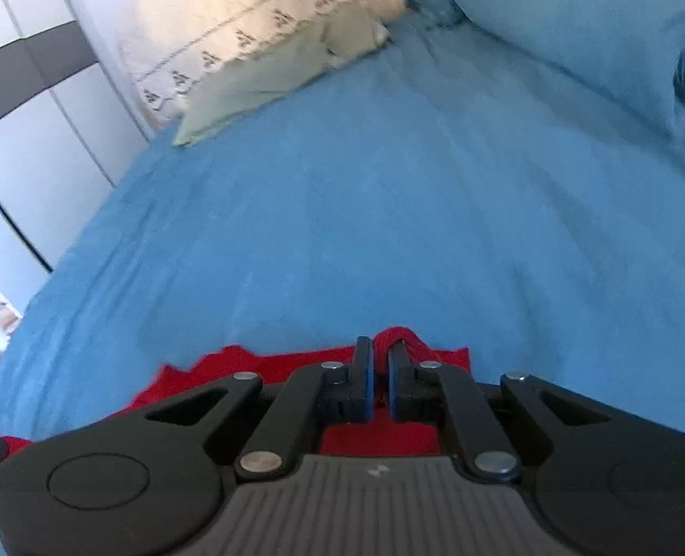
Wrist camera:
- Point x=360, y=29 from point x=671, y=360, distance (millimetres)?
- That's roughly 986 mm.
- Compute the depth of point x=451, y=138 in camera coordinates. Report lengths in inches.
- Looks like 17.1 in.
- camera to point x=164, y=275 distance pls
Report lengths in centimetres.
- Looks like 52.8 cm.
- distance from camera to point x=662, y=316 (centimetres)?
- Estimated at 18.3 cm.
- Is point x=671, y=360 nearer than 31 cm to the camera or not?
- Yes
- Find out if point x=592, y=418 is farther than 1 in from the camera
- Yes
